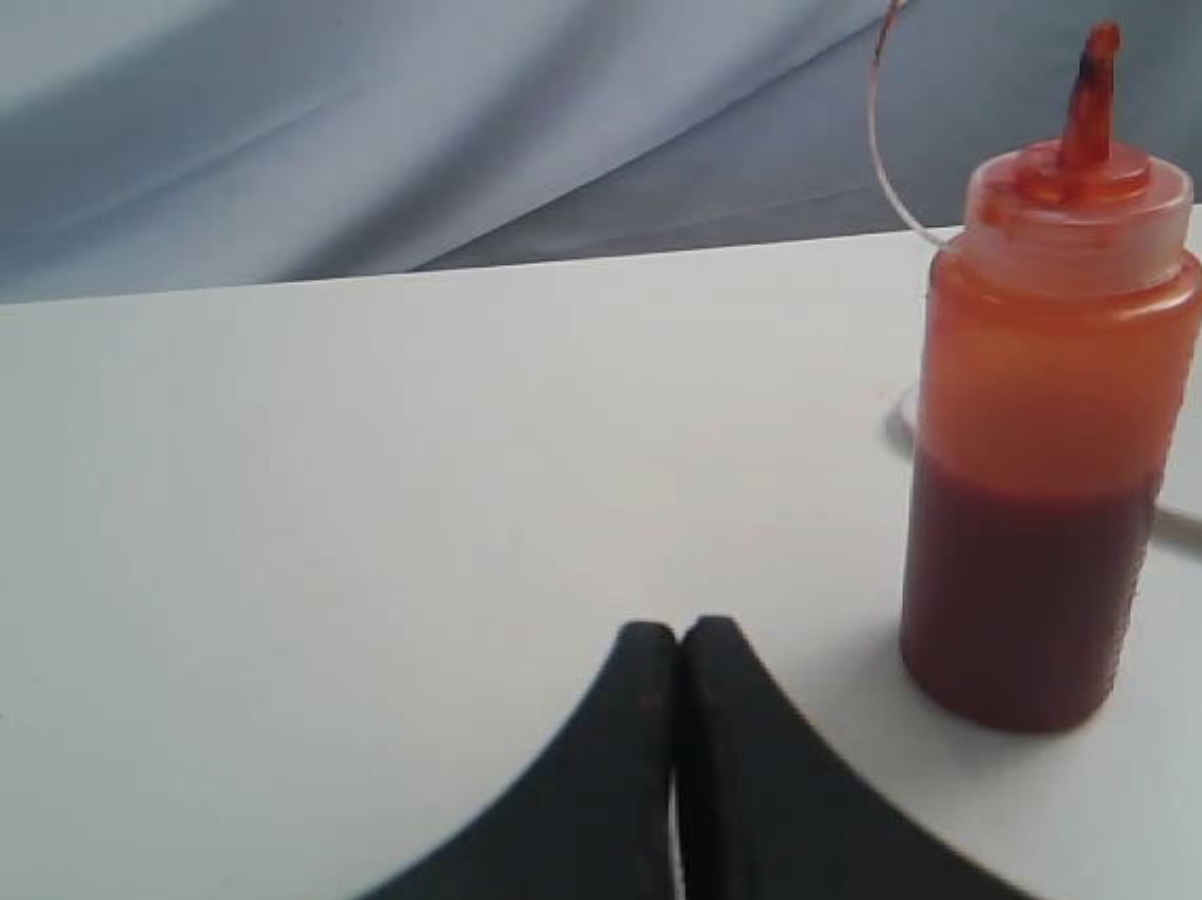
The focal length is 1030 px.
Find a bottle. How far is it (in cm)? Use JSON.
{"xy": [1051, 401], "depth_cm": 27.8}
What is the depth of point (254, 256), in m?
1.104
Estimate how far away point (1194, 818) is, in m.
0.313
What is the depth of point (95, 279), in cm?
105.8
